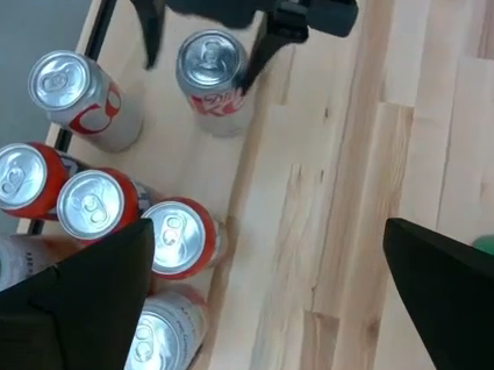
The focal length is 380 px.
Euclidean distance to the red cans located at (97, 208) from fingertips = 9in
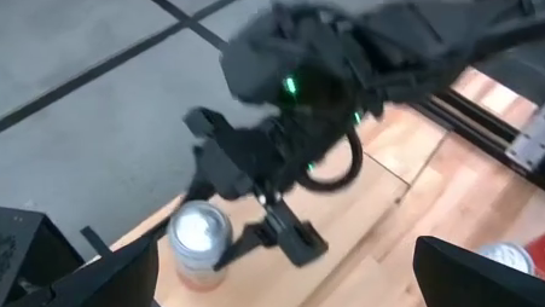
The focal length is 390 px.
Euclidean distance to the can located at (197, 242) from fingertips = 12in
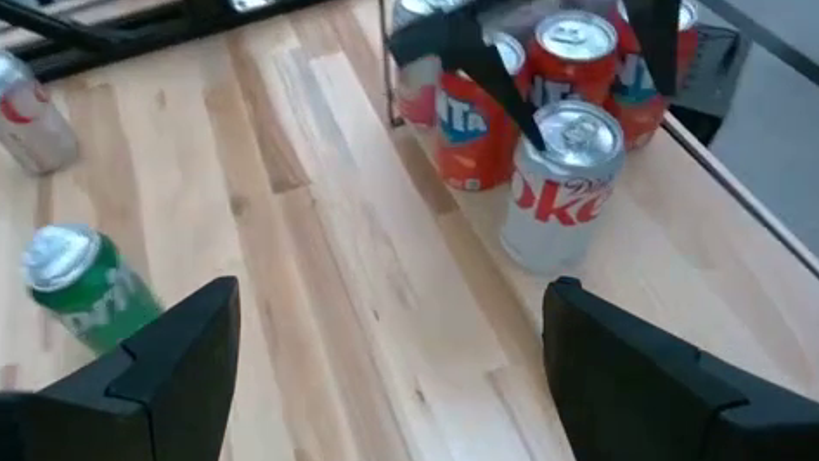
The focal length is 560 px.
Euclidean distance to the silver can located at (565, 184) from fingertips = 11in
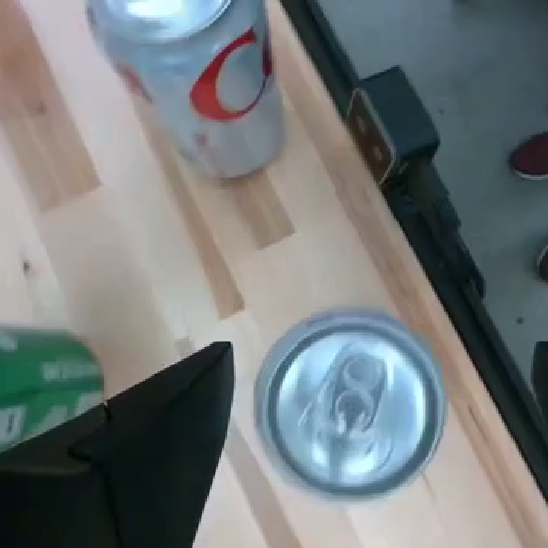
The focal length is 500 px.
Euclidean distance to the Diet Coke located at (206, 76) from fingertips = 5in
